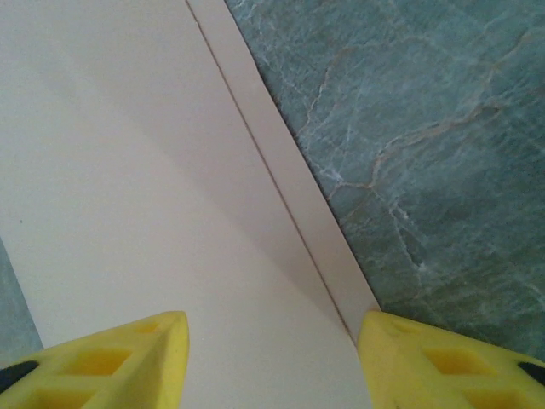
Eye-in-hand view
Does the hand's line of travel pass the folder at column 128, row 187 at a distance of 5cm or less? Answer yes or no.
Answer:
no
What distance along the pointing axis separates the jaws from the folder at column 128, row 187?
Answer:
About 0.064m, forward only.
